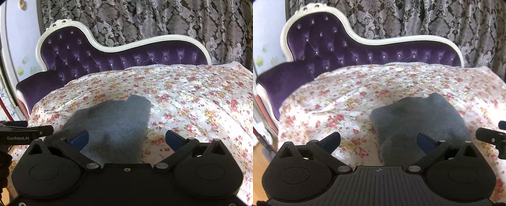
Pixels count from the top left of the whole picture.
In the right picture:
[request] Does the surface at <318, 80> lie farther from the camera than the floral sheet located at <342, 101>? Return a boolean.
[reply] True
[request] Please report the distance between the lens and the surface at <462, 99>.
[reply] The depth is 0.369 m.
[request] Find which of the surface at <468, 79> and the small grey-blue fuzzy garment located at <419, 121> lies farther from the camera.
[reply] The surface at <468, 79> is the farther one.
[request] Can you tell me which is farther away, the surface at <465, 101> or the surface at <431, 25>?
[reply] The surface at <431, 25> lies farther out.
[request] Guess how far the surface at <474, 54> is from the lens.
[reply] The depth is 0.663 m.
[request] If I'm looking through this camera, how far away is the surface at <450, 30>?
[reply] Estimated at 0.618 m.
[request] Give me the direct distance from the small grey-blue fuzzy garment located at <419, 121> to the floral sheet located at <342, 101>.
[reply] Roughly 0.275 m in a straight line.
